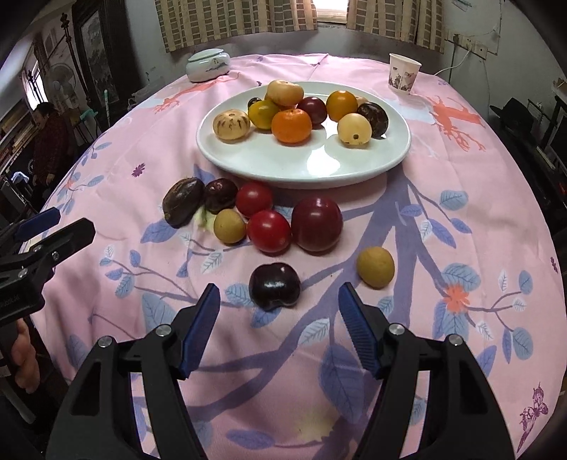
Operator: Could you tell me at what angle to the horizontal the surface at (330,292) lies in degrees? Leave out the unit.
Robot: 0
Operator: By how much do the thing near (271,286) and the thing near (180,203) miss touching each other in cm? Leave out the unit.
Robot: 8
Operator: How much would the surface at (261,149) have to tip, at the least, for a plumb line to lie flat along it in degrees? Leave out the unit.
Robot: 89
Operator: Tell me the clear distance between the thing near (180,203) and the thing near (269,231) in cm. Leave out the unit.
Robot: 6
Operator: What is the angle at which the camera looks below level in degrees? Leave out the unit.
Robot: 56
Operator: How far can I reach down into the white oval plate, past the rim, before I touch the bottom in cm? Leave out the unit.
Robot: 3
